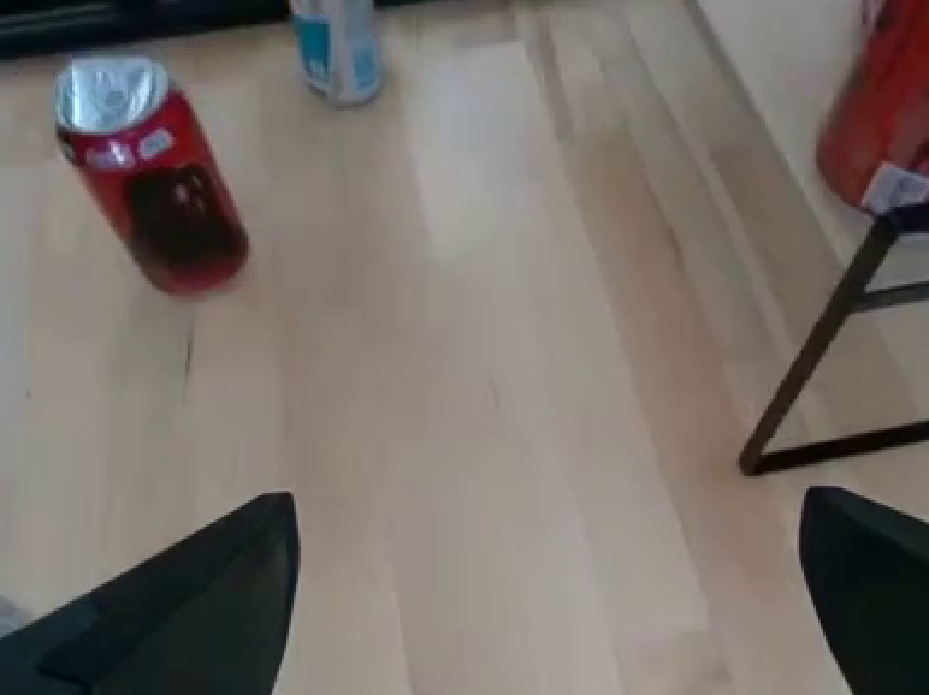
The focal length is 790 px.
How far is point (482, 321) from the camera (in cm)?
44.6
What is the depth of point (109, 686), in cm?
6.2
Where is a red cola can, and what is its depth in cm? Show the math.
Location: (131, 133)
Opposite edges: (81, 58), (226, 280)
Span in the image = sqrt((226 - 81)**2 + (280 - 58)**2) = 265 px
Physical span ~ 13.1 cm
Depth = focal length * physical span / span in the image = 790 * 13.1 / 265 = 39.1 cm
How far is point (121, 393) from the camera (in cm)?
42.9
